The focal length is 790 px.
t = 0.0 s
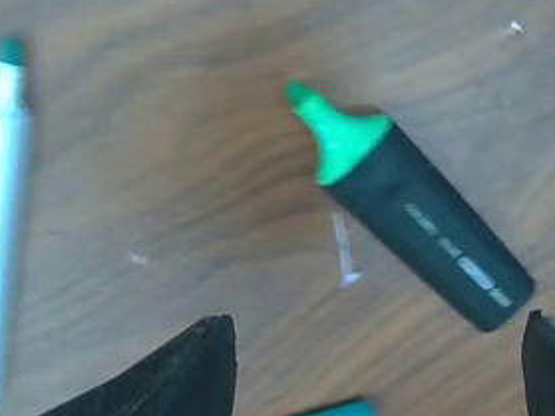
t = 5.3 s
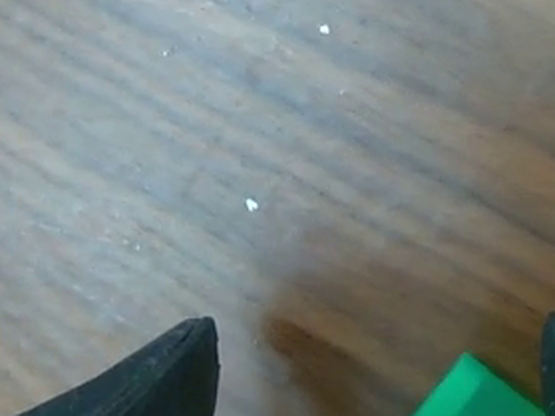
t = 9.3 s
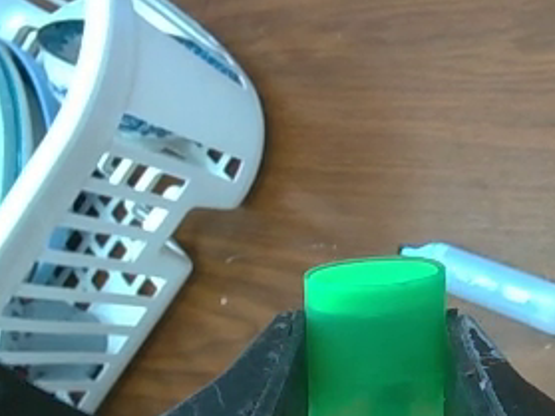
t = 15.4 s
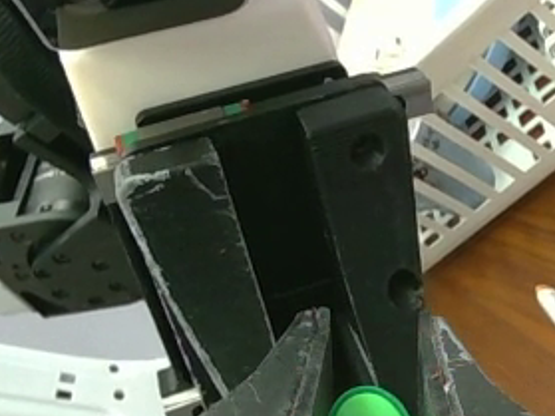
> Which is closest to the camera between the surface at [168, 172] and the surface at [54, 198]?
the surface at [168, 172]
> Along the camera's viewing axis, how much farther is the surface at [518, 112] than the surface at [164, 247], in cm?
32.6cm
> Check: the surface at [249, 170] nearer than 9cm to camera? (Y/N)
N
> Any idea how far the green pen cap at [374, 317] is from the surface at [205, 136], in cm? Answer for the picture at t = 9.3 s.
31.8cm
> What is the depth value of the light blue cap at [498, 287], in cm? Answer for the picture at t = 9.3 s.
37.2cm
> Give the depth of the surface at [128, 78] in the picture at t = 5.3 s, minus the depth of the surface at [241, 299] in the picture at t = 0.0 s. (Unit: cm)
-7.2cm
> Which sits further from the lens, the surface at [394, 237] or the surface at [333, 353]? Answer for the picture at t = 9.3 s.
the surface at [394, 237]
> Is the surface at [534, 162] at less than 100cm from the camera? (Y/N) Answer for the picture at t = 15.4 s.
Y
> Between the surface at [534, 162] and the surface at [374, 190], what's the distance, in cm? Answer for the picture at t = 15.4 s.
35.9cm
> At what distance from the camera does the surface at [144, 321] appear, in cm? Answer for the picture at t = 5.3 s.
17.3cm
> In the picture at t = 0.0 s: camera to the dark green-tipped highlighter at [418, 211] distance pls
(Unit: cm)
22.1cm
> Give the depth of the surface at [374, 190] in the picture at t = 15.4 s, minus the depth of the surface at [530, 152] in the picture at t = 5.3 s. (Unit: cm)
2.8cm
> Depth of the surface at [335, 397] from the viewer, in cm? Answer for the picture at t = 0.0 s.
25.3cm
